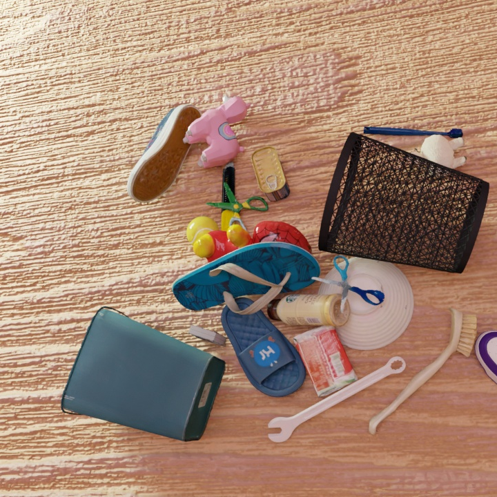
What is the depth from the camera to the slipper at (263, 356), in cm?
116.4
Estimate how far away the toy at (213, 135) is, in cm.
131.1
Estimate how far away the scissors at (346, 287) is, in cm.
108.5
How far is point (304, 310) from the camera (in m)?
1.104
